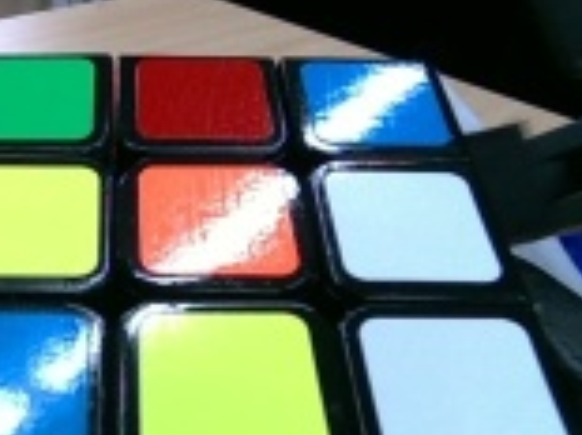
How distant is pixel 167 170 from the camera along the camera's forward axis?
7.7cm

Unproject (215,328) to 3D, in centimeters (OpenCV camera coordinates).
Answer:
(-0.6, 0.9, 6.8)

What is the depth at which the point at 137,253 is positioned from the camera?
7.0 cm

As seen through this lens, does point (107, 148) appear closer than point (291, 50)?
Yes

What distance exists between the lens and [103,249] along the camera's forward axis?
0.230ft

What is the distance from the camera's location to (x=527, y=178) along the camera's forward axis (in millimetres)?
170

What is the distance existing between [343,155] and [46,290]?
3.1 cm

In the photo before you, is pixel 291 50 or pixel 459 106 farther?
pixel 291 50

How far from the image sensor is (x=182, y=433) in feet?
0.203

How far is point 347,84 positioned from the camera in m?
0.088

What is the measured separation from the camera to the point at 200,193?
0.249 ft

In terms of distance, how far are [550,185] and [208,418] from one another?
0.119 metres

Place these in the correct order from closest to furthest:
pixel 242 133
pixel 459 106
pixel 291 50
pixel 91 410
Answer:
1. pixel 91 410
2. pixel 242 133
3. pixel 459 106
4. pixel 291 50

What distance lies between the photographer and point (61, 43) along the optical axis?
1.751 feet

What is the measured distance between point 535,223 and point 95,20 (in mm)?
477

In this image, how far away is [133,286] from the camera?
0.068m

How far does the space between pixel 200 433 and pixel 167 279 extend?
0.014 meters

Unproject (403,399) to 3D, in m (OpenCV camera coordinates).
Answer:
(0.009, 0.015, 0.068)

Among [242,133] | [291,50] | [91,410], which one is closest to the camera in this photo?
[91,410]

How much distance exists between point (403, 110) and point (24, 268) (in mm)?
41

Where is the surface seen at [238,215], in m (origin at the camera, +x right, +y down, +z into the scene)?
(-0.005, 0.000, 0.075)

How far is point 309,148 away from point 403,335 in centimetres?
2.1
